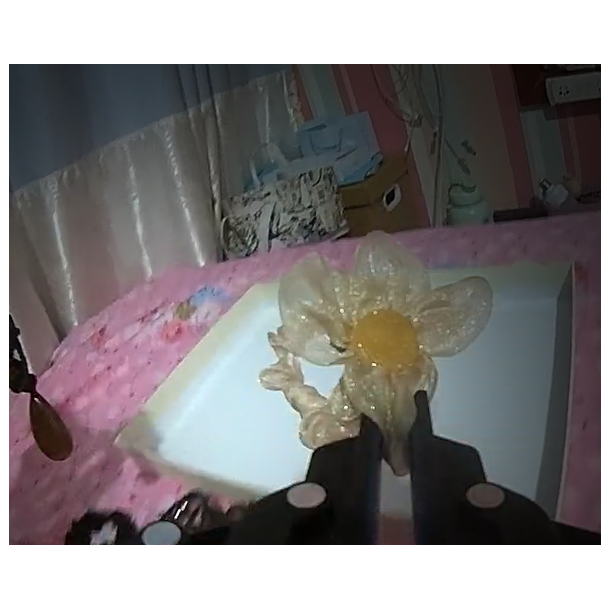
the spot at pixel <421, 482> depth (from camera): 8.2 centimetres.
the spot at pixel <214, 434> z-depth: 38.1 centimetres.
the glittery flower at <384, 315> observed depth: 13.0 centimetres.
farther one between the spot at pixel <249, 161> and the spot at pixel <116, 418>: The spot at pixel <249, 161>.
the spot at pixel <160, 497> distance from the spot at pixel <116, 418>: 14.2 centimetres.
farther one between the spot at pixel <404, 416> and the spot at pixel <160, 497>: The spot at pixel <160, 497>.
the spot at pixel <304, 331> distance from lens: 13.8 centimetres.
